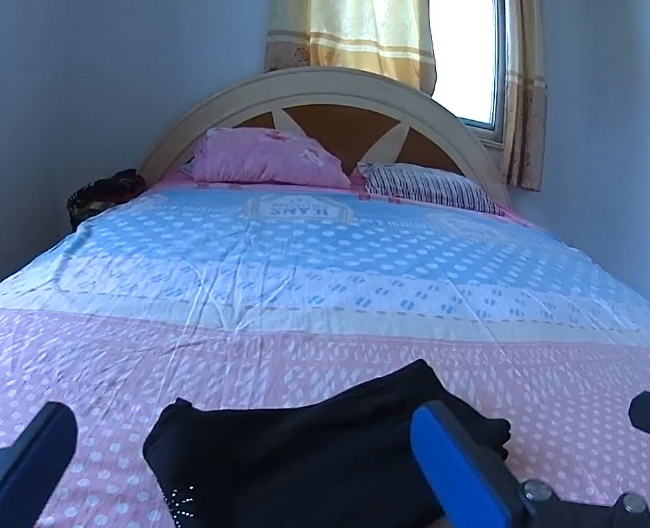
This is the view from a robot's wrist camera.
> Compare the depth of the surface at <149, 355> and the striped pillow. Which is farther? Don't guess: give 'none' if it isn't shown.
striped pillow
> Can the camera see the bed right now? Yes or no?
Yes
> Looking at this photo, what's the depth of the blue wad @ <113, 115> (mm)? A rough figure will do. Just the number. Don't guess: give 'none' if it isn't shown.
none
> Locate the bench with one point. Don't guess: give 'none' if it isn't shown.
none
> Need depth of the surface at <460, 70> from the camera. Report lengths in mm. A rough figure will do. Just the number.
1974
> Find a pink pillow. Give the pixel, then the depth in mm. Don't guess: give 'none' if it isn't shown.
<266, 156>, 1484 mm
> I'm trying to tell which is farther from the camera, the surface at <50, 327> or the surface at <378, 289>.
surface at <378, 289>
